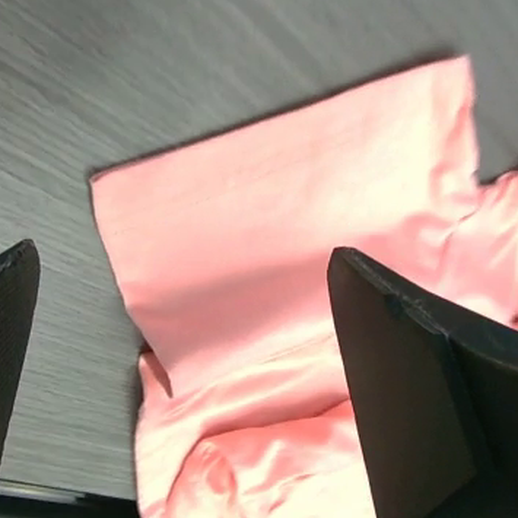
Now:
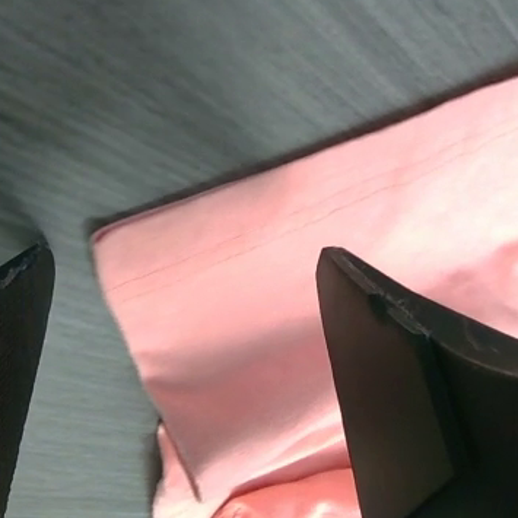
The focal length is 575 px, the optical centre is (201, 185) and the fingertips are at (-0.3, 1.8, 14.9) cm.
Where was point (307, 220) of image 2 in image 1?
[248, 178]
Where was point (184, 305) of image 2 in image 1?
[158, 243]
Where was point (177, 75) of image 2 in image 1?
[151, 62]
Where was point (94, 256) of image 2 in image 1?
[91, 196]
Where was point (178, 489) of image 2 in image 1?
[157, 408]
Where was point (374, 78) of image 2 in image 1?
[290, 71]
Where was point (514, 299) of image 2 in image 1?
[422, 260]
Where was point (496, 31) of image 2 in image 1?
[377, 40]
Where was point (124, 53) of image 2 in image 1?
[116, 45]
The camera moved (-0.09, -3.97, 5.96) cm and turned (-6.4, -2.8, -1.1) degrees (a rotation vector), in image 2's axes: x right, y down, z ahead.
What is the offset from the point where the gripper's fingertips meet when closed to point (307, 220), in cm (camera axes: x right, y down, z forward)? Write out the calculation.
Same point in image 1: (248, 178)
Lens distortion: small
With the camera's turn undone = (248, 178) rotated by (6.4, 2.8, 1.1) degrees = (278, 114)
Parallax in y = 114 - 220 = -106 px
Pixels from centre = 114 - 185 = -71 px
Depth = (focal length × move down - pixels from centre × move ahead) / parallax = (575 × (-3.97) - (-71) × 5.96) / (-106) = (-2282.75 - (-423.16)) / (-106) = -1859.59 / (-106) = 17.5 cm
Right of the camera = (x - centre x) × depth / focal length = (307 - 201) × 17.5 / 575 = 3.2 cm
Down from the camera = (y - centre y) × depth / focal length = (220 - 185) × 17.5 / 575 = 1.1 cm
Offset = (right, down, depth) - fingertips = (3.2, 1.1, 17.5) - (-0.3, 1.8, 14.9) = (3.5, -0.7, 2.6) cm
Between the fingers? no
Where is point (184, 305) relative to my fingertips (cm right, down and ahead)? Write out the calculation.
Same point in image 1: (158, 243)
Lens distortion: small
With the camera's turn undone = (158, 243) rotated by (6.4, 2.8, 1.1) degrees = (186, 178)
Parallax in y = 178 - 305 = -127 px
Pixels from centre = 178 - 185 = -7 px
Depth = (focal length × move down - pixels from centre × move ahead) / parallax = (575 × (-3.97) - (-7) × 5.96) / (-127) = (-2282.75 - (-41.72)) / (-127) = -2241.03 / (-127) = 17.6 cm
Right of the camera = (x - centre x) × depth / focal length = (184 - 201) × 17.6 / 575 = -0.5 cm
Down from the camera = (y - centre y) × depth / focal length = (305 - 185) × 17.6 / 575 = 3.7 cm
Offset = (right, down, depth) - fingertips = (-0.5, 3.7, 17.6) - (-0.3, 1.8, 14.9) = (-0.2, 1.9, 2.7) cm
Between the fingers? no
